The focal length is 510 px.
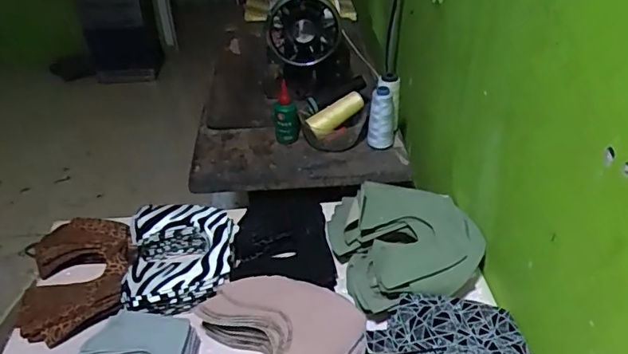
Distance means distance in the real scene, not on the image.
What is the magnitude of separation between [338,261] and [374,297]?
103mm

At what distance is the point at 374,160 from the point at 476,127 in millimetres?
246

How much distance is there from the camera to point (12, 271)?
1151mm

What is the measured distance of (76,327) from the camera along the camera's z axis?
61.4cm

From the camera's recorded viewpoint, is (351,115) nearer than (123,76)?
Yes

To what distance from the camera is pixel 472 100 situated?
2.275 ft

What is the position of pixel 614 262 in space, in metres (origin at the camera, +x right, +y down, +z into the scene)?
(0.236, 0.067, 0.398)

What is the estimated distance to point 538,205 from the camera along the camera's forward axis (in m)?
0.530

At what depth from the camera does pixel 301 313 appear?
22.60 inches

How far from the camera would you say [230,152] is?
922 millimetres

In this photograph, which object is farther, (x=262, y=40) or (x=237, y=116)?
(x=262, y=40)

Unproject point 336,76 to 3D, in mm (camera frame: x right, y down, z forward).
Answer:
(46, -201, 1019)

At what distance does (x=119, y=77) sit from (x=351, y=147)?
2.011m

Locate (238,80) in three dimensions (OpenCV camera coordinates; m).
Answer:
(-0.162, -0.208, 1.088)

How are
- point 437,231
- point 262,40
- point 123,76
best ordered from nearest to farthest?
point 437,231
point 262,40
point 123,76

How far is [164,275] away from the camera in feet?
2.069

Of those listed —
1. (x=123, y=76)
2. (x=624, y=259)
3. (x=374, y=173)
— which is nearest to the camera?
(x=624, y=259)

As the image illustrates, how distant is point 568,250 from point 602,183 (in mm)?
90

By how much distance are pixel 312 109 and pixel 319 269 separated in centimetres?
34.8

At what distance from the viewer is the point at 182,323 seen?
60.2 cm

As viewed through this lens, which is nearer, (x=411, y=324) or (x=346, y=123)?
(x=411, y=324)

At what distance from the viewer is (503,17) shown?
1.948ft

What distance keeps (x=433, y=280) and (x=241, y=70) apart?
0.644 metres
